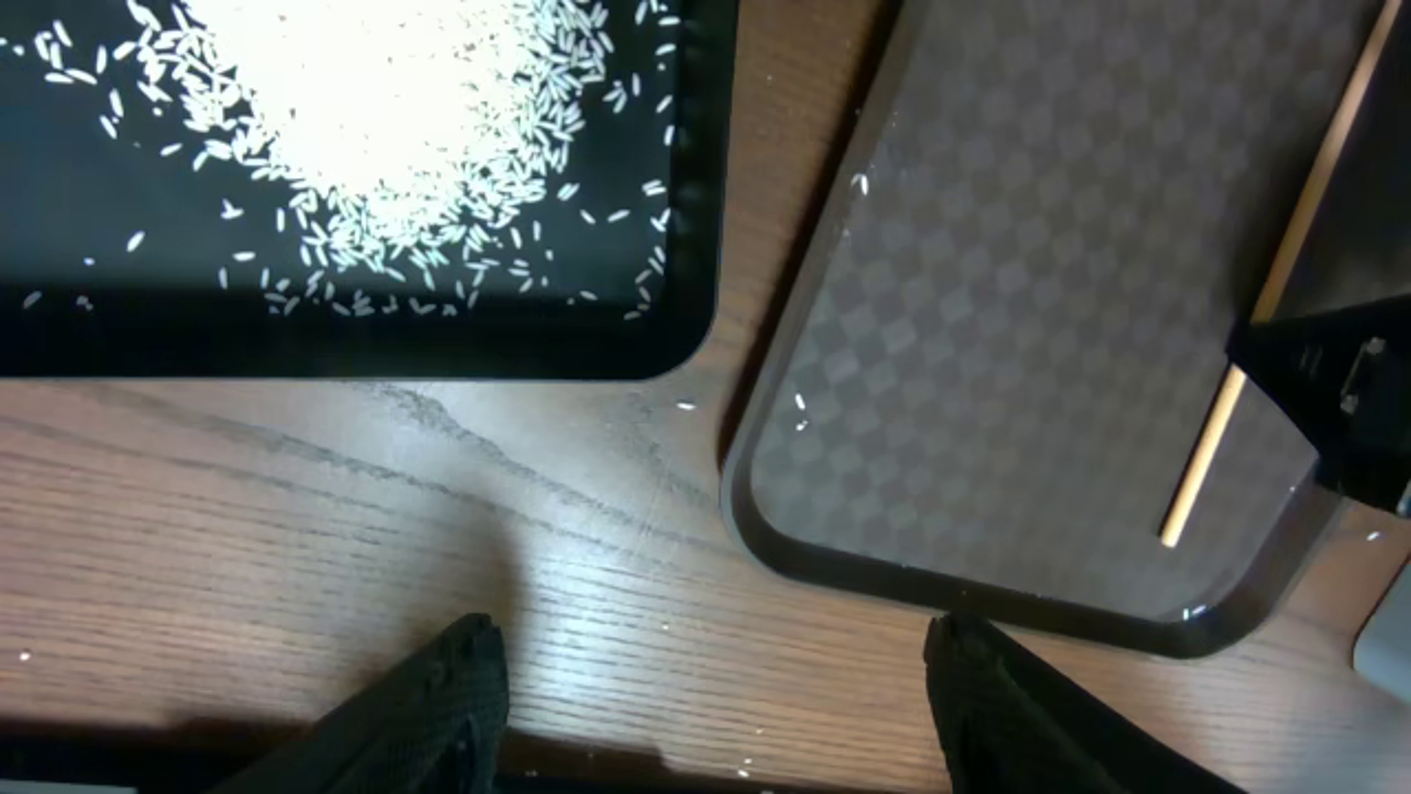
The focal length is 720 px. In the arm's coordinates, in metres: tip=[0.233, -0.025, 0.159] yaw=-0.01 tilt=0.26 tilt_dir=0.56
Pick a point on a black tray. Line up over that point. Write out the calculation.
Black tray: pixel (91, 188)
Spot straight below the gripper: (610, 367)
Gap right in the picture: about -0.147 m
Gap up in the picture: about 0.053 m
Picture right, in the arm's axes = (cos(yaw), sin(yaw)) = (cos(-0.01), sin(-0.01)) = (1.000, -0.010)
Picture up, in the arm's axes = (-sin(yaw), cos(yaw)) = (0.010, 1.000)
Move = gap right * picture right + gap up * picture up = -0.147 * (1.000, -0.010) + 0.053 * (0.010, 1.000) = (-0.146, 0.054) m
New position = tip + move = (0.233, -0.025) + (-0.146, 0.054) = (0.087, 0.029) m
Distance to move = sqrt((-0.146)^2 + 0.054^2) = 0.156 m
Lined up to begin with (within 0.02 m)? 0.156 >= 0.02, so no
